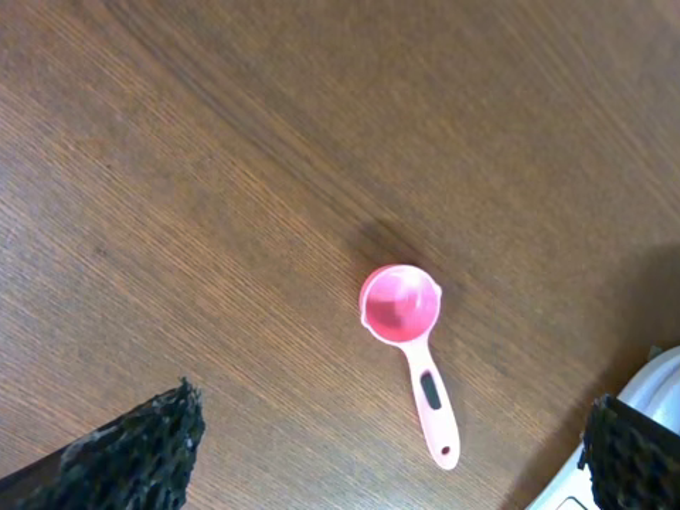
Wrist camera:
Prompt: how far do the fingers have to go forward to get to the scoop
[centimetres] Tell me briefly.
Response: The approach-axis offset between the TCP and the scoop is 17.4cm.

